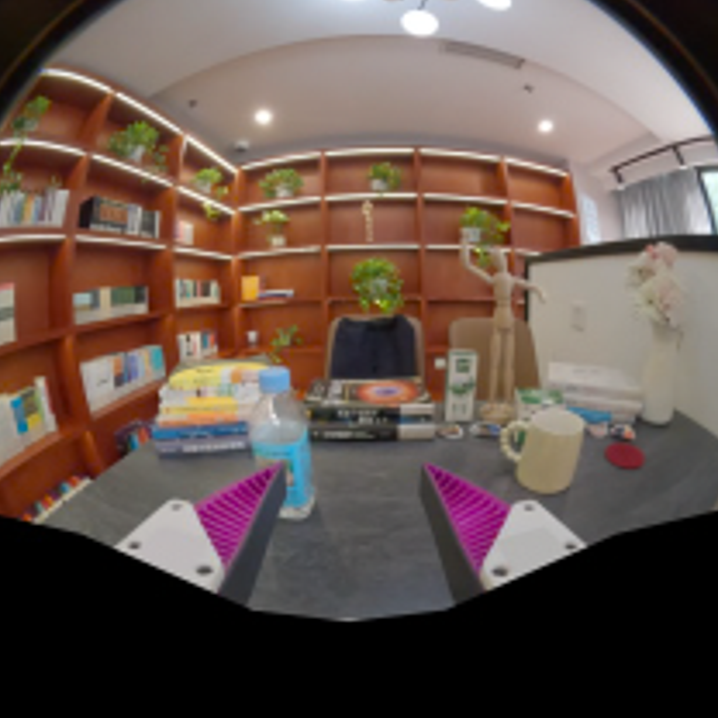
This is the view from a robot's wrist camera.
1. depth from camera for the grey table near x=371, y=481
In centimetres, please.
37.7 cm.
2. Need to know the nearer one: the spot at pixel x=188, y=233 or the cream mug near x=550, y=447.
The cream mug near x=550, y=447.
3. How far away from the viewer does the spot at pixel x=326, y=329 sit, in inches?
102.6 in.
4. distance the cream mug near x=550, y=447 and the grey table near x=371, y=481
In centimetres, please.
23.4 cm.
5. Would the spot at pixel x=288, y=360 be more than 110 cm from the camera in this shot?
Yes.
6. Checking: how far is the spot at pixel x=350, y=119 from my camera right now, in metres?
1.833 m.
